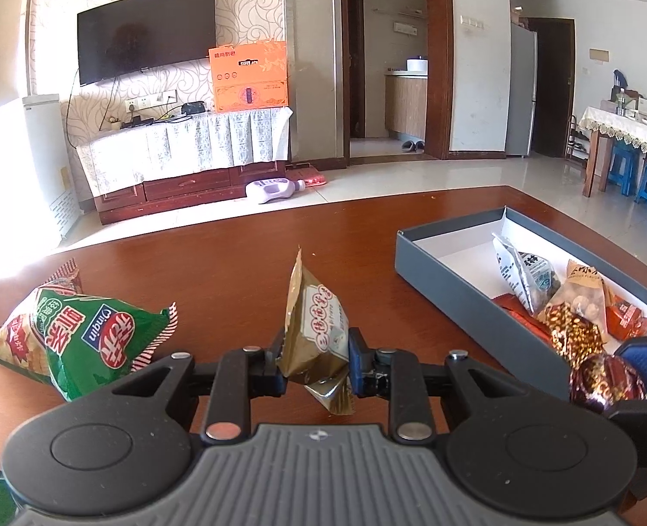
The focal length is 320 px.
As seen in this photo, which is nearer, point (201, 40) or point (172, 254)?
point (172, 254)

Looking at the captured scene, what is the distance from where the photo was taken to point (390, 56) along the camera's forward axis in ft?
10.37

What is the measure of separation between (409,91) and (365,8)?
3.787ft

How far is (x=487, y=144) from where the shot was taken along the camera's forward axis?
2719mm

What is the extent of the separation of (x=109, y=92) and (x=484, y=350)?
90.61 inches

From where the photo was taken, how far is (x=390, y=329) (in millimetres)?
240

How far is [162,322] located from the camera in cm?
20.5

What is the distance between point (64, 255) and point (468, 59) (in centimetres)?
304.4

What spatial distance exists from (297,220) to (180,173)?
58.52 inches

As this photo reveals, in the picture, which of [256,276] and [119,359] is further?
[256,276]

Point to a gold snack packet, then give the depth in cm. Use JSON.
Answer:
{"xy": [317, 330], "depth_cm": 12.3}

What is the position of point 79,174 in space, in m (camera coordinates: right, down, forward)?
(-1.619, -0.580, 1.638)

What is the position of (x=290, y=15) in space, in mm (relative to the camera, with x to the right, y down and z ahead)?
(-210, -1598, 1644)

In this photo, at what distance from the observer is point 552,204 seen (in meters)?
1.78

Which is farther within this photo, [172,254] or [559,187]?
[559,187]

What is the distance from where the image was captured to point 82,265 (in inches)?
12.90

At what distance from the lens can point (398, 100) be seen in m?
3.17

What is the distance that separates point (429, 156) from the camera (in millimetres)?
2692
